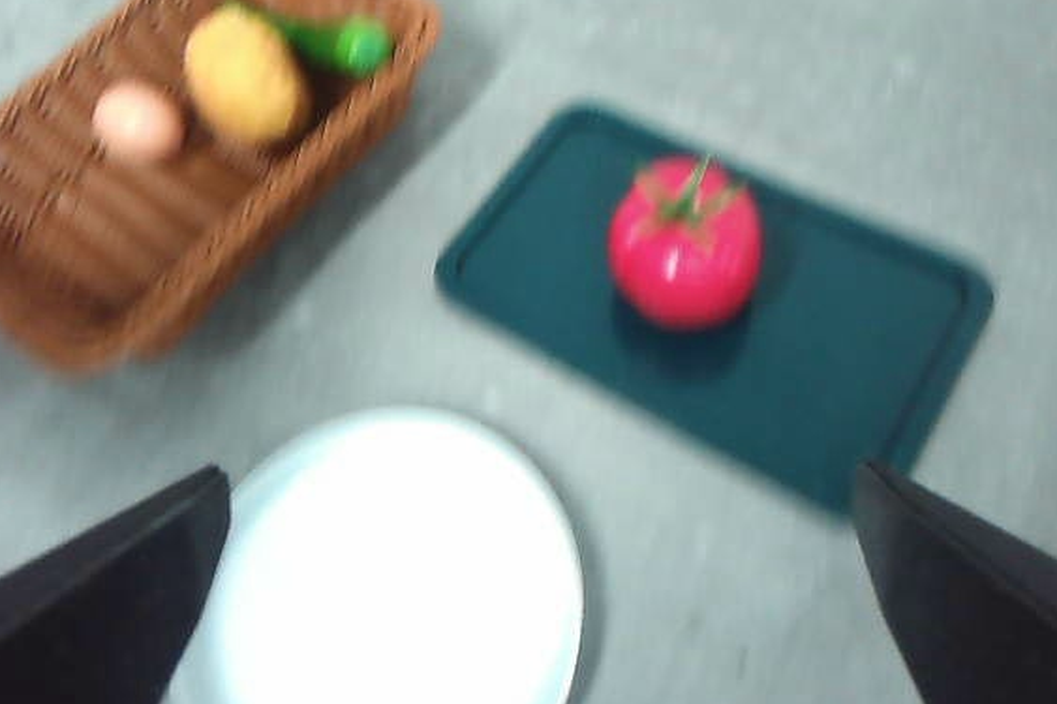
the tomato - width (meters) = 0.074
real distance the tray located at x=845, y=348 to the tomato located at x=684, y=243 (meters) = 0.108
